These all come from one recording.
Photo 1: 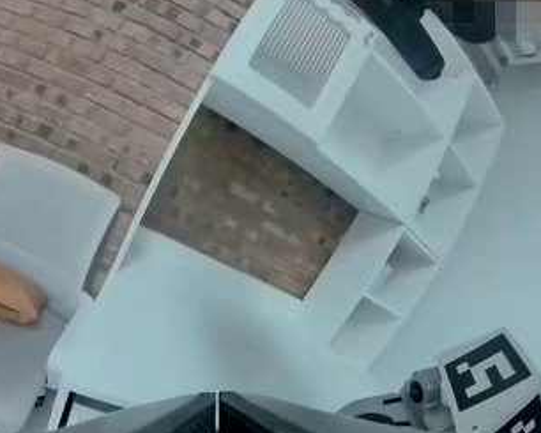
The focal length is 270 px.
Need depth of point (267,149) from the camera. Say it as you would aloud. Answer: Ninety-six centimetres
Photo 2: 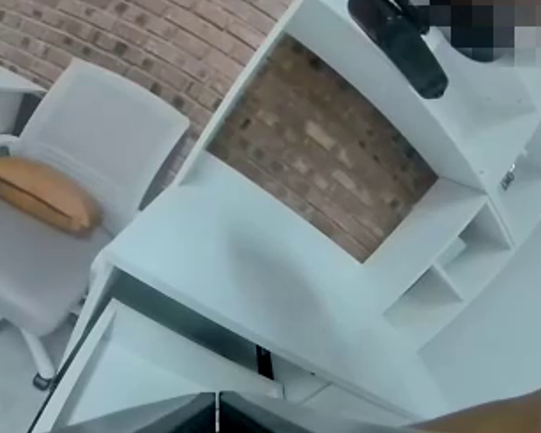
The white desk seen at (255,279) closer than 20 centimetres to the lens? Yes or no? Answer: No
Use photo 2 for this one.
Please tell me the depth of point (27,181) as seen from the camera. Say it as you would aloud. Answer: Fifty-four centimetres
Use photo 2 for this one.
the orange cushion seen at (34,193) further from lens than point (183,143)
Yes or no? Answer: No
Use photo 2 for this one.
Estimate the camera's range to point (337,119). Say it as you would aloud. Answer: Ninety centimetres
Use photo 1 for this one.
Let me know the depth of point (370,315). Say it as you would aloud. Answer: One hundred six centimetres
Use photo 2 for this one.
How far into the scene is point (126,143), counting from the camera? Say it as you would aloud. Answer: Seventy-four centimetres
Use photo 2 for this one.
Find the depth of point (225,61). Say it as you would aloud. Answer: Eighty centimetres
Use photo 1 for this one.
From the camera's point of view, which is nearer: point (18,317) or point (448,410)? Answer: Point (448,410)
